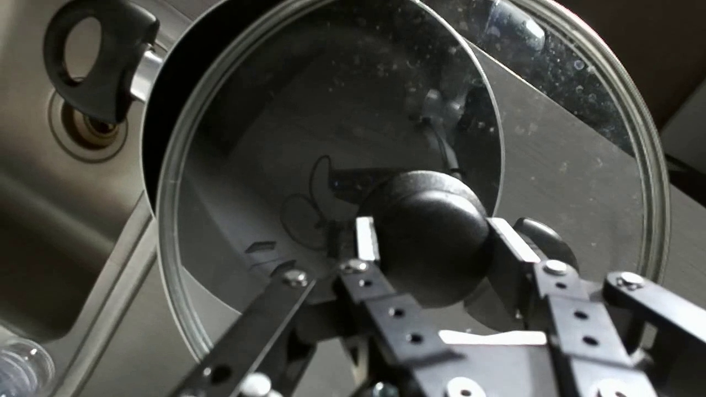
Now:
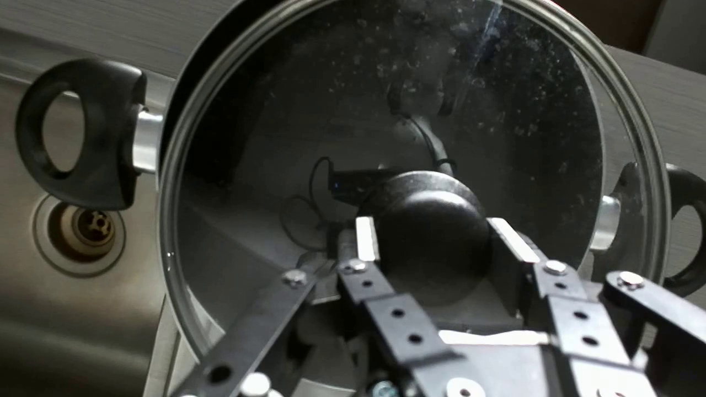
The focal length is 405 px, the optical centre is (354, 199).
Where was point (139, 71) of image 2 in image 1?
[154, 17]
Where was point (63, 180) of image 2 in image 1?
[73, 87]
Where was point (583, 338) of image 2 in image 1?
on the gripper
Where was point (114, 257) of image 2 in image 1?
[111, 152]
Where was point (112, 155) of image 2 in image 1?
[115, 79]
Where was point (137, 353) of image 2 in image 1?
[109, 238]
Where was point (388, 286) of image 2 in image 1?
moved
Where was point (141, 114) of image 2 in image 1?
[147, 53]
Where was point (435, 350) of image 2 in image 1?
on the gripper
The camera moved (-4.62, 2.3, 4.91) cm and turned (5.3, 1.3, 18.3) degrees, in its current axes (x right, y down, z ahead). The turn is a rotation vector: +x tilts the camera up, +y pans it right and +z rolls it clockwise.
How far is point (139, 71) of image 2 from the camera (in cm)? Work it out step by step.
Match in image 1: (154, 17)
Lens distortion: small
Corrected for the turn = (154, 17) rotated by (-5.3, -1.3, -18.3) degrees = (108, 129)
Disparity in y = 129 - 71 = 58 px
Pixels from centre = 129 - 199 = -70 px
Depth = (focal length × move down - pixels from centre × move ahead) / disparity = (405 × 2.3 - (-70) × 4.91) / 58 = (931.5 - (-343.7)) / 58 = 1275.2 / 58 = 22.0 cm
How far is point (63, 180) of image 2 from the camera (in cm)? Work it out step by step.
Match in image 1: (73, 87)
Lens distortion: small
Corrected for the turn = (73, 87) rotated by (-5.3, -1.3, -18.3) degrees = (47, 219)
Disparity in y = 219 - 180 = 39 px
Pixels from centre = 219 - 199 = 20 px
Depth = (focal length × move down - pixels from centre × move ahead) / disparity = (405 × 2.3 - 20 × 4.91) / 39 = (931.5 - 98.2) / 39 = 833.3 / 39 = 21.4 cm
